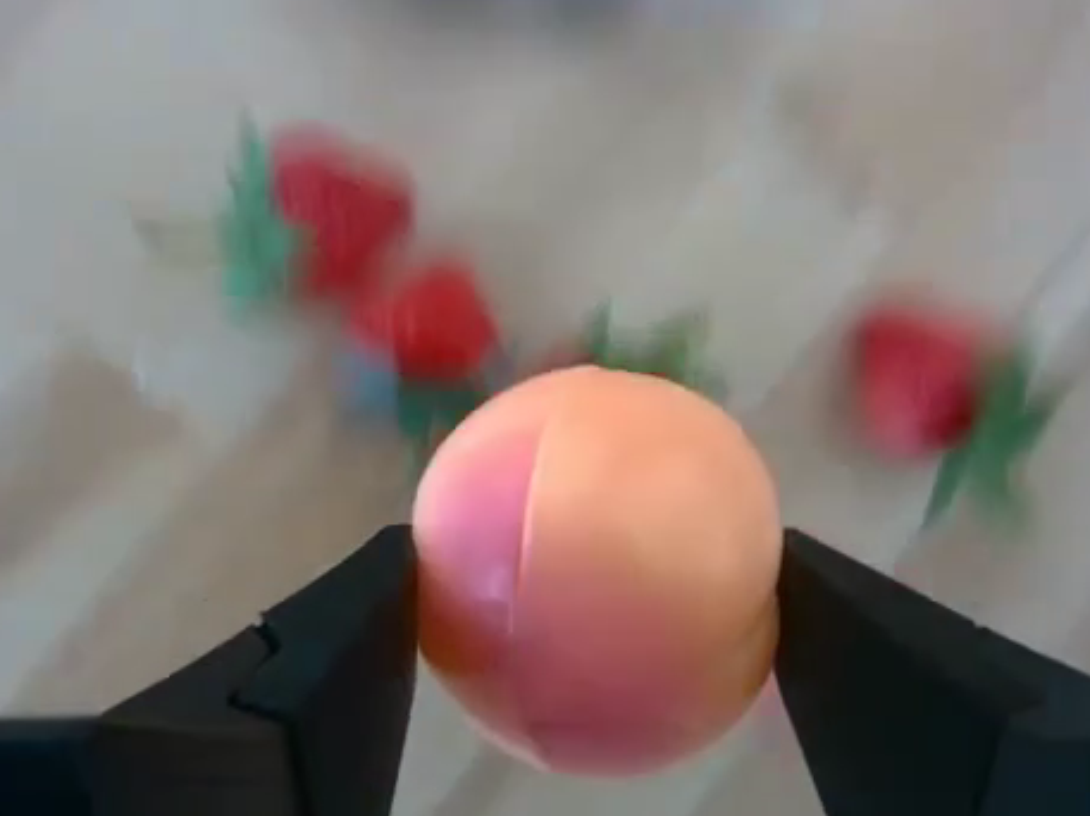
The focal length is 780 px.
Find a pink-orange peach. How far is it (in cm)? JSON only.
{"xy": [595, 511], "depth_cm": 9.6}
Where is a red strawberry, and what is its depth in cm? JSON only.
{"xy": [339, 192], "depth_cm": 16.7}
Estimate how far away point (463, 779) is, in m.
0.178
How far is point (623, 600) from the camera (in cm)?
9.5
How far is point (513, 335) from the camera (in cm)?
18.1
